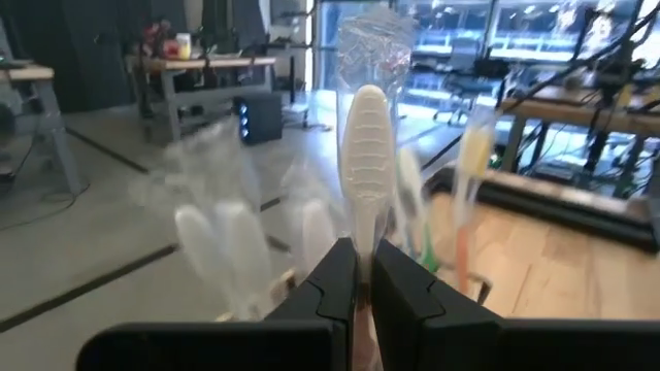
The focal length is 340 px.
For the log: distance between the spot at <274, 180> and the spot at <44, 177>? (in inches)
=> 73.1 in
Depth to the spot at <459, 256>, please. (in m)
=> 0.225 m
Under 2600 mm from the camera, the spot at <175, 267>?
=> Yes
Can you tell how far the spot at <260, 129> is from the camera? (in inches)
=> 146.0 in
